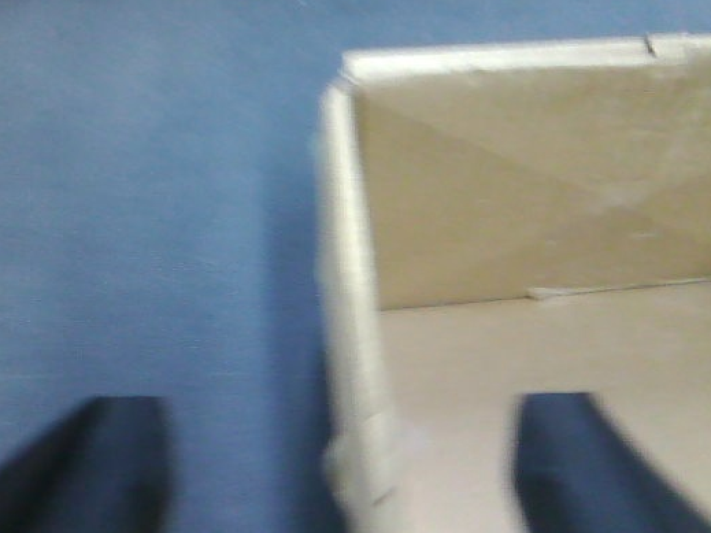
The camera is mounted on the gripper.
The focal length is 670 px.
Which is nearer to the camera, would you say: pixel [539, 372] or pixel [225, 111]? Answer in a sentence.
Looking at pixel [539, 372] and pixel [225, 111], what sits nearer the lens is pixel [539, 372].

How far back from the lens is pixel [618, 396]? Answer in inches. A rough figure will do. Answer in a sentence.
Pixel [618, 396] has a depth from the camera of 17 in.

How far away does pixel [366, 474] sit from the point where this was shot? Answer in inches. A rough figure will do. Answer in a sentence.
Pixel [366, 474] lies at roughly 8 in from the camera.

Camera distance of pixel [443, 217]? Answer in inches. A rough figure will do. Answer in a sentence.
From the viewpoint of this photo, pixel [443, 217] is 15 in away.

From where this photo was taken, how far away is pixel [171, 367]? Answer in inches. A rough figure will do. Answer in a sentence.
The range from the camera to pixel [171, 367] is 17 in.

